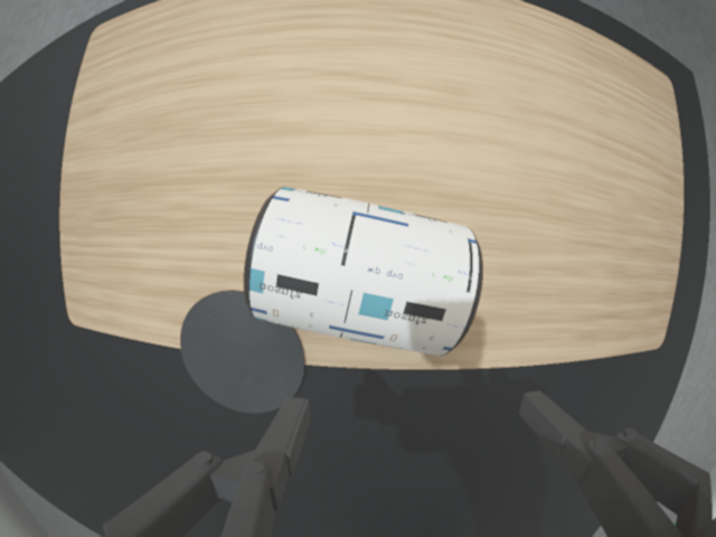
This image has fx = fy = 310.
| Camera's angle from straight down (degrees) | 9 |
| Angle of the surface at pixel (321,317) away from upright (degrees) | 58 |
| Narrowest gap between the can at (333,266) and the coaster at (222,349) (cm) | 1.7 |
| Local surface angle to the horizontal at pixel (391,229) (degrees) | 45 |
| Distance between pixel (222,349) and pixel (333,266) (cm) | 13.7 |
